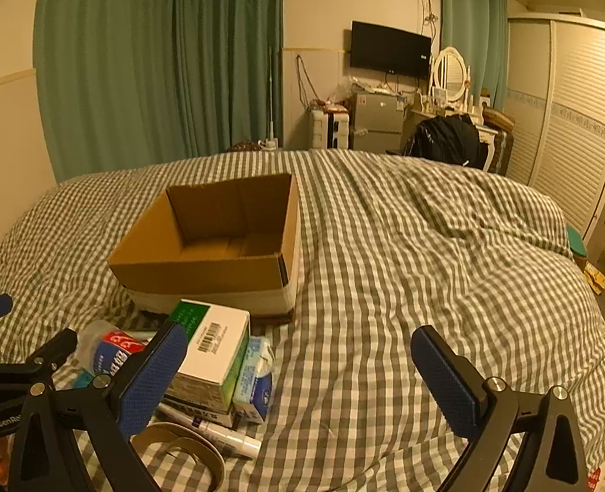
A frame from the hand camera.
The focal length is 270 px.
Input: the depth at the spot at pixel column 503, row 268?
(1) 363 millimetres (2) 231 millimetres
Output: 1
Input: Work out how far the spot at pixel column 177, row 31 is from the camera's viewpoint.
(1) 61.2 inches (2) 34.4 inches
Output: 1
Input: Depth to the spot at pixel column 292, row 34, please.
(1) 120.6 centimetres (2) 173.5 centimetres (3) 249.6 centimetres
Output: 2
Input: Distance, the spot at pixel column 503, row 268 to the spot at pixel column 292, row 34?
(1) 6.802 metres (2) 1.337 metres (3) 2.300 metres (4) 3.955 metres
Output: 3
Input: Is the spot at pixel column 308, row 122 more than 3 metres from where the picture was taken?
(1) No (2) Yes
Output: 1
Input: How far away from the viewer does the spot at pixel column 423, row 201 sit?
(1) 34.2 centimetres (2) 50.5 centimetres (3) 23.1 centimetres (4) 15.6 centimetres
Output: 2
